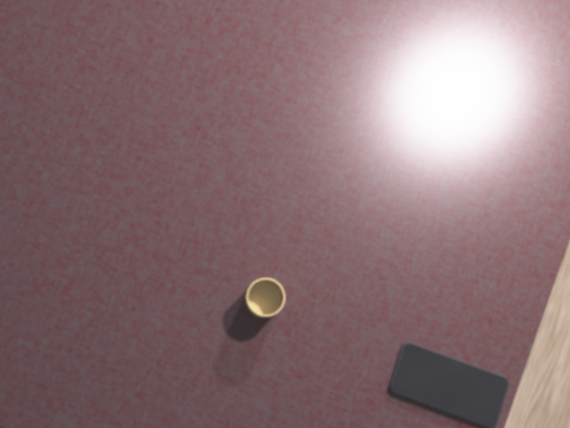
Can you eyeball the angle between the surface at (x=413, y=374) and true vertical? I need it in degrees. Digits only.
90

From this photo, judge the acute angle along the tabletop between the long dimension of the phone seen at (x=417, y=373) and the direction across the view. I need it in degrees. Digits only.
19

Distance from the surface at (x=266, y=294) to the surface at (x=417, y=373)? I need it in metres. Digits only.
0.220

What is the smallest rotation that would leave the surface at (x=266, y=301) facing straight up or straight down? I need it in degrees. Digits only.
0

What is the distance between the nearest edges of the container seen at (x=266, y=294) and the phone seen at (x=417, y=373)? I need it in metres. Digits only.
0.167

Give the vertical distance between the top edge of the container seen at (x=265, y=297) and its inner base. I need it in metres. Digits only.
0.039

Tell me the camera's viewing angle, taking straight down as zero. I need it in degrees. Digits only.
11

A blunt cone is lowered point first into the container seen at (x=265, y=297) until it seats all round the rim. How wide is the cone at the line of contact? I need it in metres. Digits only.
0.045

